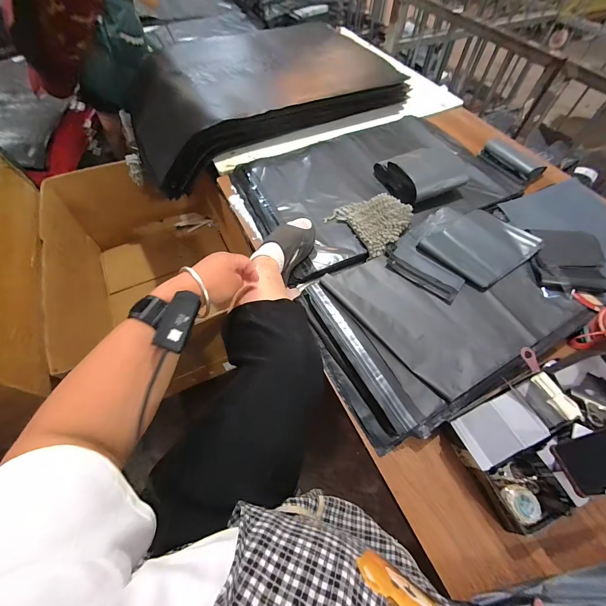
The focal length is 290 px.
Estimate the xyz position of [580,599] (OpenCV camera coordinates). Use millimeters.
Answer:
(447, 478, 466)

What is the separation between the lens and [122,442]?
0.294 metres

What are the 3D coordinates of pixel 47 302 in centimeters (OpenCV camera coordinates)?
(-81.5, -0.3, 92.3)

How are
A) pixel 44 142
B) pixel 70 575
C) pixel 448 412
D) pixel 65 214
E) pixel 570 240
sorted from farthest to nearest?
pixel 44 142 → pixel 65 214 → pixel 570 240 → pixel 448 412 → pixel 70 575

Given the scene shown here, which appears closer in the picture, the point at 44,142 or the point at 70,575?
the point at 70,575

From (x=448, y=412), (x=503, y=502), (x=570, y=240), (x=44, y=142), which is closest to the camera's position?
(x=503, y=502)

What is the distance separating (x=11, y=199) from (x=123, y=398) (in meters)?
1.156

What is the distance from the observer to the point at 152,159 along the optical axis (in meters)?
1.200

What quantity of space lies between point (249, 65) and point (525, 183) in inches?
48.99

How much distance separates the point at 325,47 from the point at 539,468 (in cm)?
199.0

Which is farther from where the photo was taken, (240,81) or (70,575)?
(240,81)

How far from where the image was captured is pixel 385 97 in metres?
1.338

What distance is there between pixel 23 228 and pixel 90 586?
126.1 centimetres

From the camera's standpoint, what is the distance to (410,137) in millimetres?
1216

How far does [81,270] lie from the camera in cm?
122.5

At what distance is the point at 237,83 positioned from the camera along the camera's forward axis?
1.257 meters

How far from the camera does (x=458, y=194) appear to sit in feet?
3.383

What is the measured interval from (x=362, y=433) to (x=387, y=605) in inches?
17.67

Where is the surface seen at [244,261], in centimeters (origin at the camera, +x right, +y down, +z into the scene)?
(-9.6, -6.9, 47.4)

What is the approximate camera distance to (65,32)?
1.273 m

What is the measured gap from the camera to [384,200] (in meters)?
0.937

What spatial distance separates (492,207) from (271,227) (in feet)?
2.477

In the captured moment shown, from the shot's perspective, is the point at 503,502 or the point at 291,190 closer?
the point at 503,502
